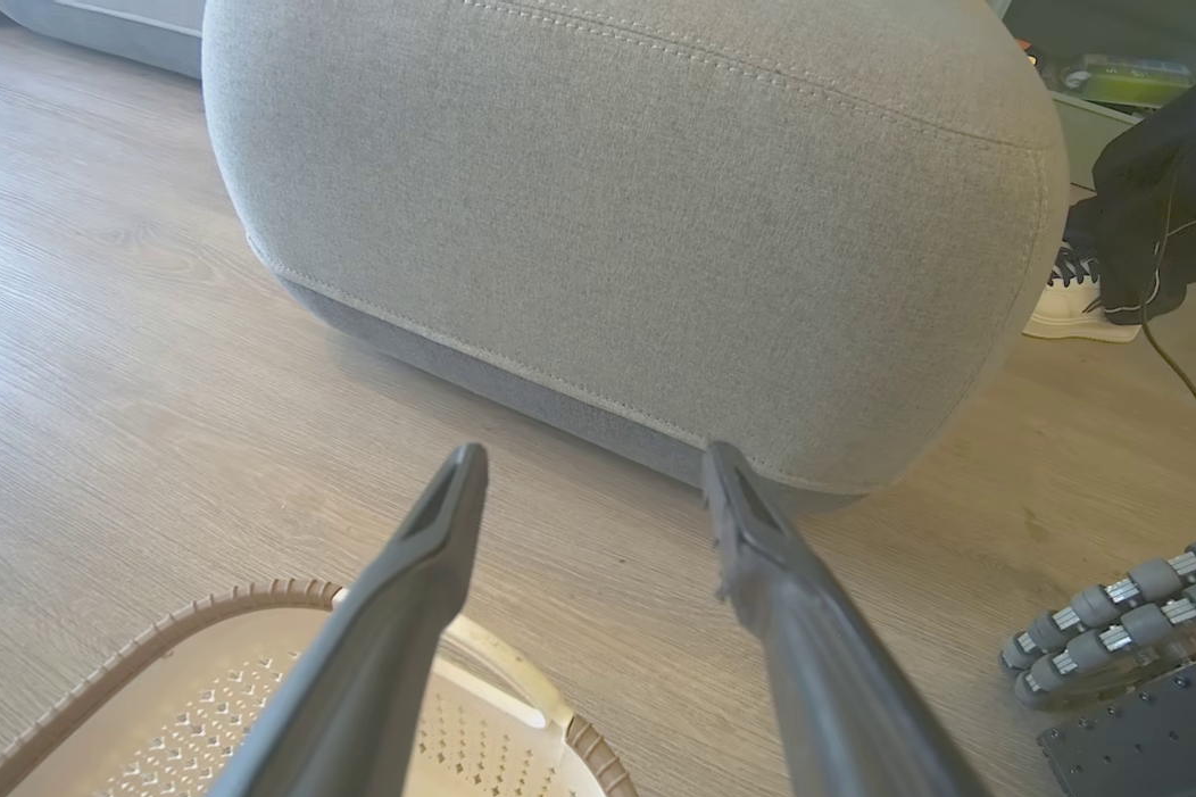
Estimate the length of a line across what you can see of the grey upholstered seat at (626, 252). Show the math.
Actual size ≈ 55.0 cm
Endpoints: (258, 252), (1052, 252)
Size in pixels = 1052 − 258 = 794 px
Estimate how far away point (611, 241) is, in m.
0.32
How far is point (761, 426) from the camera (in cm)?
36.0
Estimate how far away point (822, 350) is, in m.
0.31
